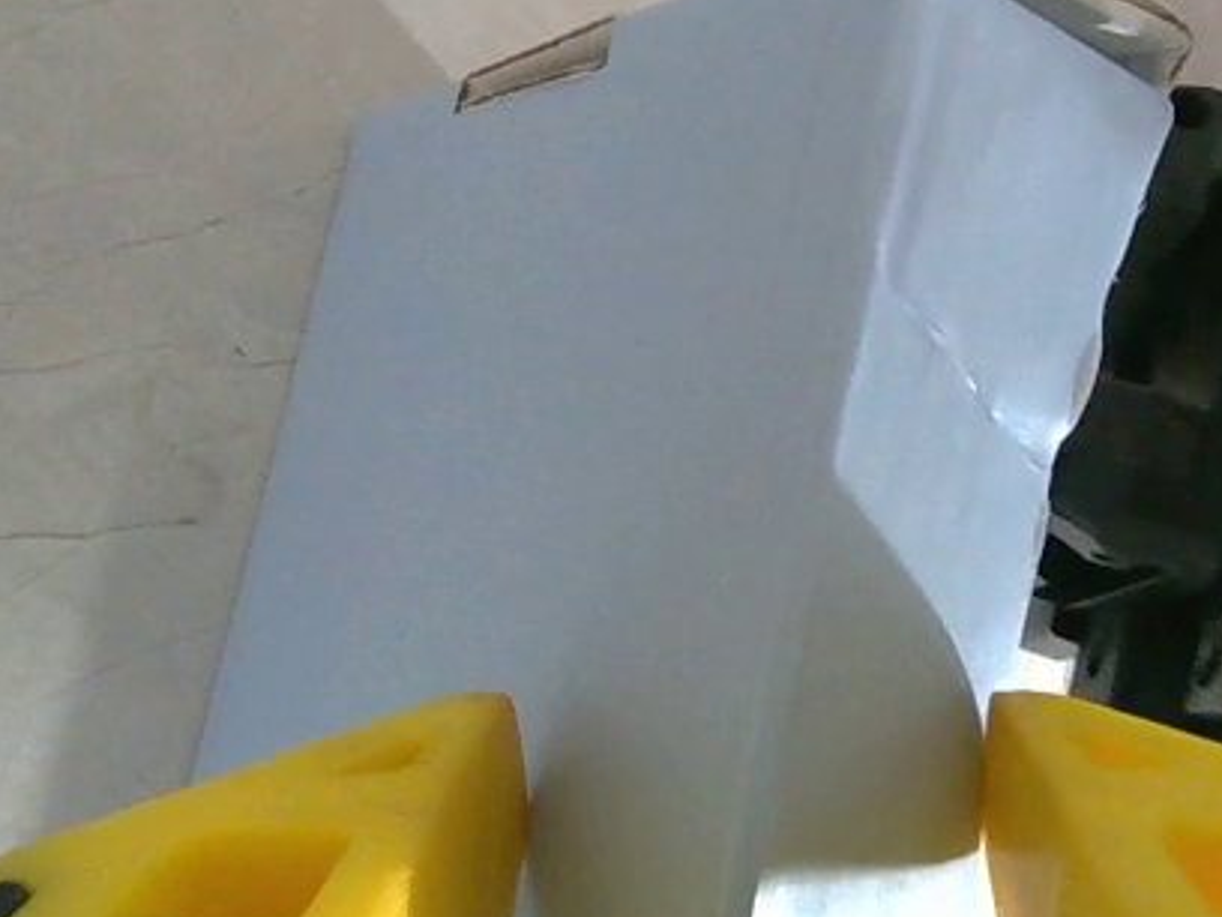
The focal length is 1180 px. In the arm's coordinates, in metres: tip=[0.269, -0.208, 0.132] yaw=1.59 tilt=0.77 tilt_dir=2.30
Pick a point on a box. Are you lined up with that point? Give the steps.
Box: pixel (705, 340)
Where the gripper would land if lowered straight down: (747, 757)
Gap right in the picture ≈ -0.002 m
Gap up in the picture ≈ 0.033 m
Picture right, in the arm's axes = (cos(yaw), sin(yaw)) = (cos(1.59), sin(1.59)) = (-0.019, 1.000)
Picture up, in the arm's axes = (-sin(yaw), cos(yaw)) = (-1.000, -0.019)
Move = gap right × picture right + gap up × picture up = -0.002 × (-0.019, 1.000) + 0.033 × (-1.000, -0.019) = (-0.033, -0.003) m
Goal = tip + move = (0.269, -0.208) + (-0.033, -0.003) = (0.236, -0.211) m
Length of the move = √((-0.033)² + (-0.003)²) = 0.033 m
Lined up (within 0.02 m)? 0.033 ≥ 0.02, so no
